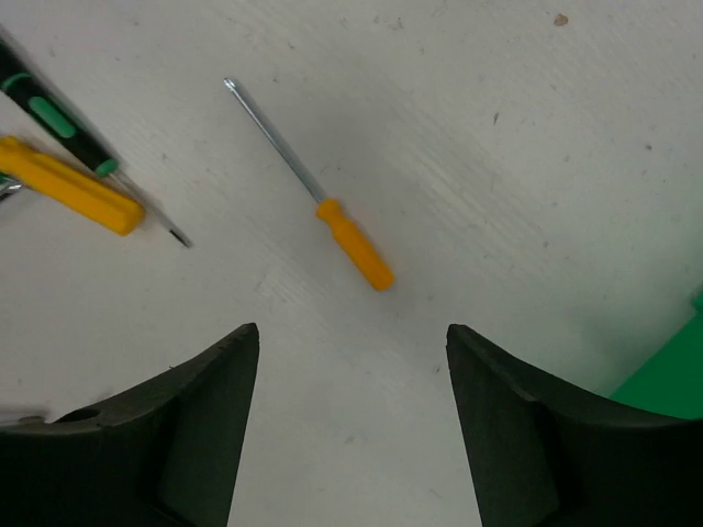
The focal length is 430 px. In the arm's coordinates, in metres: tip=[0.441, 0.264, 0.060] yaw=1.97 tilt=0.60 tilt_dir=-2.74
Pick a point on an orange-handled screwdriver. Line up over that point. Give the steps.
Orange-handled screwdriver: at (347, 235)
Spot straight below the gripper: (352, 279)
Error right in the picture: about -0.002 m
Error up in the picture: about 0.024 m
Picture right, in the arm's axes = (cos(yaw), sin(yaw)) = (cos(1.97), sin(1.97)) = (-0.389, 0.921)
Picture up, in the arm's axes = (-sin(yaw), cos(yaw)) = (-0.921, -0.389)
Move = error right * picture right + error up * picture up = -0.002 * (-0.389, 0.921) + 0.024 * (-0.921, -0.389) = (-0.021, -0.011) m
New position = tip + move = (0.441, 0.264) + (-0.021, -0.011) = (0.420, 0.253) m
Length of the move = sqrt((-0.021)^2 + (-0.011)^2) = 0.024 m
Lined up to begin with (within 0.02 m)? 0.024 >= 0.02, so no
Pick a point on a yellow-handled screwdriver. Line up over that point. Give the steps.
Yellow-handled screwdriver: at (45, 175)
Spot straight below the gripper: (352, 279)
Error right in the picture: about -0.136 m
Error up in the picture: about 0.054 m
Picture right, in the arm's axes = (cos(yaw), sin(yaw)) = (cos(1.97), sin(1.97)) = (-0.389, 0.921)
Picture up, in the arm's axes = (-sin(yaw), cos(yaw)) = (-0.921, -0.389)
Move = error right * picture right + error up * picture up = -0.136 * (-0.389, 0.921) + 0.054 * (-0.921, -0.389) = (0.003, -0.146) m
New position = tip + move = (0.441, 0.264) + (0.003, -0.146) = (0.444, 0.118) m
Length of the move = sqrt(0.003^2 + (-0.146)^2) = 0.146 m
Lined up to begin with (within 0.02 m)? 0.146 >= 0.02, so no
